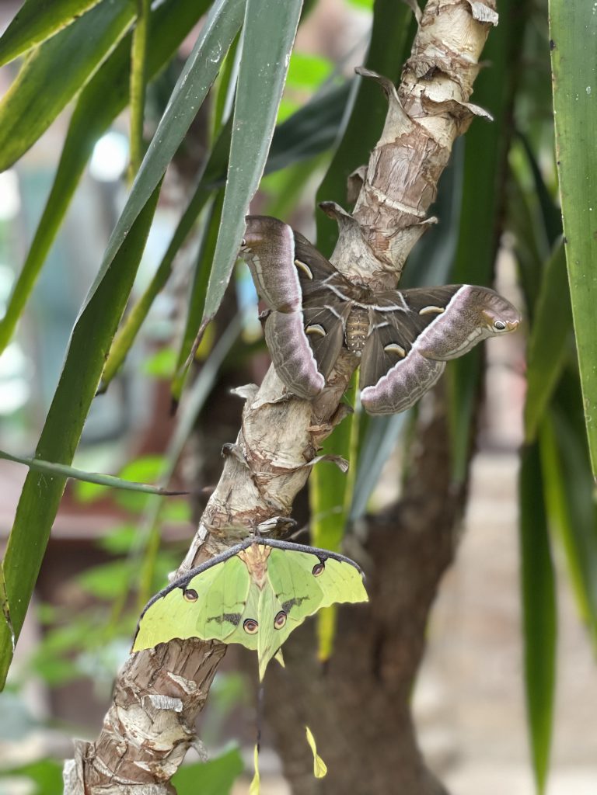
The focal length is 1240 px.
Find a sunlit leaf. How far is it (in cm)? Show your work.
Location: (547, 340)
Endpoints: (531, 440), (563, 244)
Span in the image = sqrt((563 - 531)^2 + (440 - 244)^2) = 199 px
Actual span ≈ 11.4 cm
Depth = focal length * actual span / span in the image = 1240 * 11.4 / 199 = 71.0 cm
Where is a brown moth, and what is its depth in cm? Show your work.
Location: (362, 321)
Endpoints: (257, 289), (512, 330)
Span in the image = sqrt((512 - 257)^2 + (330 - 289)^2) = 258 px
Actual span ≈ 10.8 cm
Depth = focal length * actual span / span in the image = 1240 * 10.8 / 258 = 51.9 cm
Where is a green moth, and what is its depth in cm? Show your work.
Location: (251, 595)
Endpoints: (139, 624), (361, 570)
Span in the image = sqrt((361 - 139)^2 + (624 - 570)^2) = 228 px
Actual span ≈ 9.1 cm
Depth = focal length * actual span / span in the image = 1240 * 9.1 / 228 = 49.5 cm
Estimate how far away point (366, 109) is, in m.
0.65
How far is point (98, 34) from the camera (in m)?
0.65
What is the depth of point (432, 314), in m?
0.52
